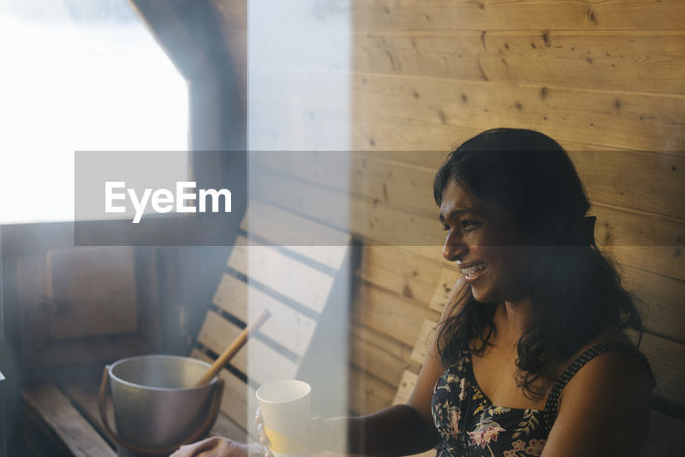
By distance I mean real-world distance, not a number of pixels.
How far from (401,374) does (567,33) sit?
2.47 feet

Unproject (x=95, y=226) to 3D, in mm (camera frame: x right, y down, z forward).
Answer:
(-674, -5, 2191)

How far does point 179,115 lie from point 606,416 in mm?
1602

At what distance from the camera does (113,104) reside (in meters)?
2.13

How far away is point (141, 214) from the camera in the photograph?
2.26 m

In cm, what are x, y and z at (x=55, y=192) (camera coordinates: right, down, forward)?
(-75, -9, 210)

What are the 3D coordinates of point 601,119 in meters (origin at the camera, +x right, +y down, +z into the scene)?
(0.36, -0.16, 1.20)

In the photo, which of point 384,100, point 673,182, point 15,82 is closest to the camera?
point 673,182

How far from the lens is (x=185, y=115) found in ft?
7.36

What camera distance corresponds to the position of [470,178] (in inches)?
40.8

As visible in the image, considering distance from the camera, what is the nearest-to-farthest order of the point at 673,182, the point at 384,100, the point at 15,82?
the point at 673,182 < the point at 384,100 < the point at 15,82

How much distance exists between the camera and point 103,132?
2124 millimetres

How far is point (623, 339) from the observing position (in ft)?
3.12

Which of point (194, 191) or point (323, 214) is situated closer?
point (323, 214)

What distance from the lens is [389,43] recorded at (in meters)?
1.55

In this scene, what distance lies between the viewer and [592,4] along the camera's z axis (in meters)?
1.14

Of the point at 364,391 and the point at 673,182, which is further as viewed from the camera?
the point at 364,391

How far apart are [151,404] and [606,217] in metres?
0.95

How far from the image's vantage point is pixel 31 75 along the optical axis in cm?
199

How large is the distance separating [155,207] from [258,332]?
1.68 feet

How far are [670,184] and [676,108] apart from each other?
101 mm

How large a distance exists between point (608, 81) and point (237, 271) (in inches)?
50.4

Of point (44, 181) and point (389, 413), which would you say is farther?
point (44, 181)
